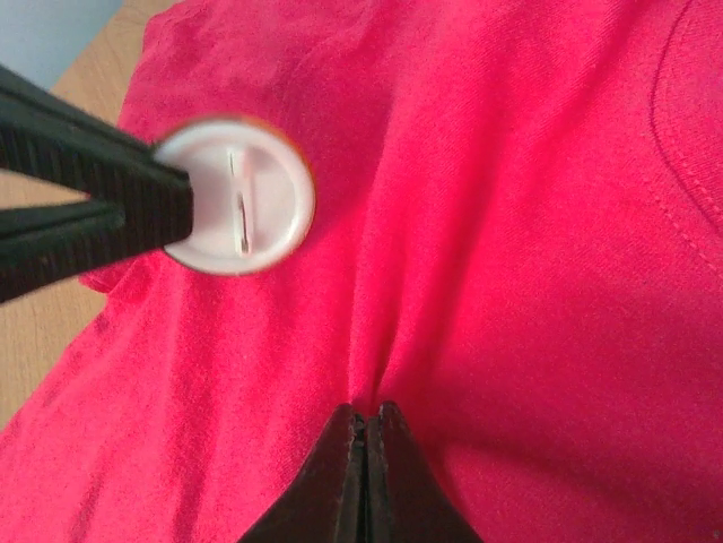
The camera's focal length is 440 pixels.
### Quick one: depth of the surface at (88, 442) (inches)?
Maybe 6 in.

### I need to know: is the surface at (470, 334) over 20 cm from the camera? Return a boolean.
false

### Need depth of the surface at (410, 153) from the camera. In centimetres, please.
Roughly 11 cm.

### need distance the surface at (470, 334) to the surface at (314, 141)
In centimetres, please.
They're about 8 cm apart.

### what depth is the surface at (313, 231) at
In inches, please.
Estimated at 5 in.

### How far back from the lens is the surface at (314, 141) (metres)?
0.14 m.

